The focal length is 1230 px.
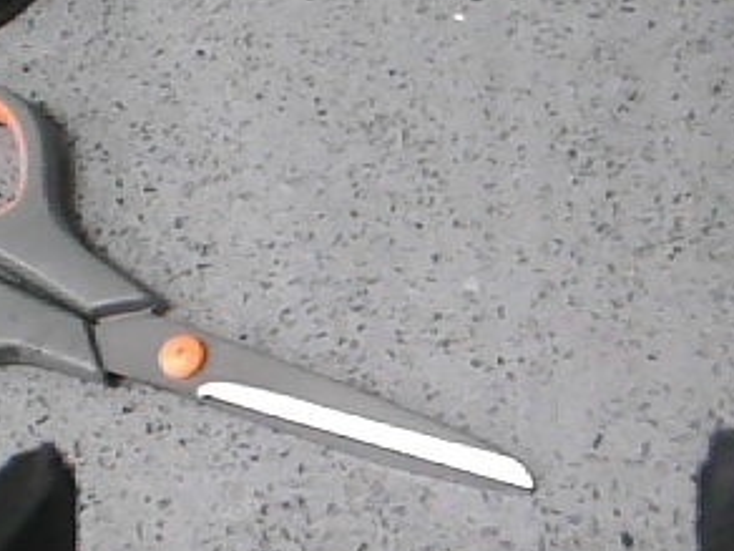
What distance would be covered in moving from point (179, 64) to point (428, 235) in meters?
0.092

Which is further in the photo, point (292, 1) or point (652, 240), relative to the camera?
point (292, 1)

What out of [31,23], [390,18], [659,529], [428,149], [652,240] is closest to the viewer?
[659,529]

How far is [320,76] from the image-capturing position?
1.048ft

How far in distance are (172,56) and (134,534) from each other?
5.27 inches

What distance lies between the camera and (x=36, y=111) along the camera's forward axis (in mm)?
318

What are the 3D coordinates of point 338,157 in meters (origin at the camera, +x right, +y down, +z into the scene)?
(-0.007, -0.029, 0.304)

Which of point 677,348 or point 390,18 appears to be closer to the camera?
point 677,348

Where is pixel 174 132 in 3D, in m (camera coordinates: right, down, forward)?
(-0.050, -0.037, 0.319)

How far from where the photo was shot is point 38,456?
112 mm

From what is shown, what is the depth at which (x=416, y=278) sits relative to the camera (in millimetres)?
281

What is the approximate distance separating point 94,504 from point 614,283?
0.399ft

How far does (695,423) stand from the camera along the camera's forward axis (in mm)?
250

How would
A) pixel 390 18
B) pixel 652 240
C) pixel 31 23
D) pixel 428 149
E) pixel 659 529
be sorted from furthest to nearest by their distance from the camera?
pixel 31 23 → pixel 390 18 → pixel 428 149 → pixel 652 240 → pixel 659 529

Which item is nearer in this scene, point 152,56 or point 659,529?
point 659,529

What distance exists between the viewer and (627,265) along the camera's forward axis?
0.272 metres

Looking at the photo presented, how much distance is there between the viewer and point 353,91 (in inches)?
12.40

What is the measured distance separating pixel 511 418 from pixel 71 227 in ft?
0.383

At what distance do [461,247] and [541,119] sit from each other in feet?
0.135

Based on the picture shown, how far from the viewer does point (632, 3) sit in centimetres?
31.3

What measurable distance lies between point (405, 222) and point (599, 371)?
2.33 inches

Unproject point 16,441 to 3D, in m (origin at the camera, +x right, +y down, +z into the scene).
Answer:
(-0.078, 0.036, 0.279)

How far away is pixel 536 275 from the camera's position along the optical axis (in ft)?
0.904
